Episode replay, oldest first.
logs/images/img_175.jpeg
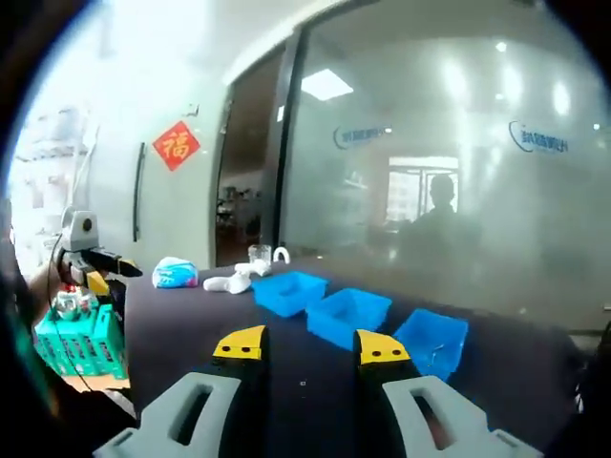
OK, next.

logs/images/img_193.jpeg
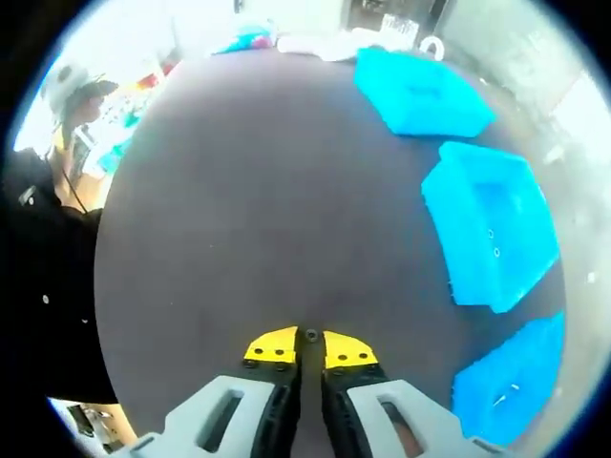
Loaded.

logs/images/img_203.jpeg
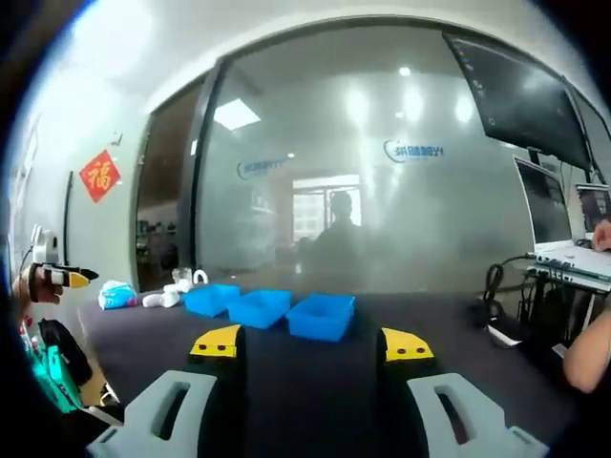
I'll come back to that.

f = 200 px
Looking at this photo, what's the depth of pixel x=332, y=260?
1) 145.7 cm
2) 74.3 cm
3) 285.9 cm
2
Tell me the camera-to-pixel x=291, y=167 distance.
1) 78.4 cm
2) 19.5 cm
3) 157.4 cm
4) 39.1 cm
1
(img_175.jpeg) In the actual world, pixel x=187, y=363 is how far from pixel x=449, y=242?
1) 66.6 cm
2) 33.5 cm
1
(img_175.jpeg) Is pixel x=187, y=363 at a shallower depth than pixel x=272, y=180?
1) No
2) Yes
2
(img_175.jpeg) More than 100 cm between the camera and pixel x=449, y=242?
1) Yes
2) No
2
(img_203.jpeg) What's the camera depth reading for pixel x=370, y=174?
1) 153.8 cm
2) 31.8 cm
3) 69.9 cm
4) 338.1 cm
3
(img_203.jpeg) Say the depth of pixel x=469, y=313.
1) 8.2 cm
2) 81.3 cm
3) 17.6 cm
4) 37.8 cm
4
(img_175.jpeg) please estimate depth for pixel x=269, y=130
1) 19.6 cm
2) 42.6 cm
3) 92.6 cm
3
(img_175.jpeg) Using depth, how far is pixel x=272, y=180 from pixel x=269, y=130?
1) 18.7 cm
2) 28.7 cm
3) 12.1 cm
2
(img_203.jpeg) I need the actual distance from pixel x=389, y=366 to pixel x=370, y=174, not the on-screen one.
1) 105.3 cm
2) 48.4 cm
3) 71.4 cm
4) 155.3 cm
3
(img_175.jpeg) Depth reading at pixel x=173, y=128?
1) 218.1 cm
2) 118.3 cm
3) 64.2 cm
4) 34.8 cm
2
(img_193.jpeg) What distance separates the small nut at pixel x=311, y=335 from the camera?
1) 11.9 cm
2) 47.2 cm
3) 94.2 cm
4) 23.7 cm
1
